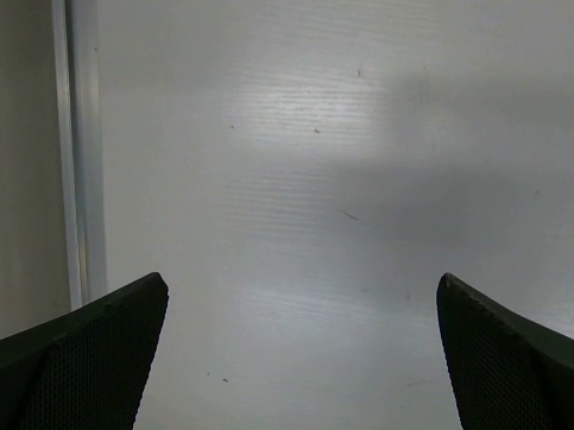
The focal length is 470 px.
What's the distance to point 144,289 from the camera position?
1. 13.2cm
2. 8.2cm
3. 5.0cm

1

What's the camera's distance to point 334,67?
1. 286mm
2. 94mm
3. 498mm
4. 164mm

1

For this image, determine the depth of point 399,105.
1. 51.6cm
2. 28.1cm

2

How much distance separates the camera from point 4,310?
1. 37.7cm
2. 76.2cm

1

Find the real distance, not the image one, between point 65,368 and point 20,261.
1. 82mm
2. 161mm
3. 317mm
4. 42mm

3

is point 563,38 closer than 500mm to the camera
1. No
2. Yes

2

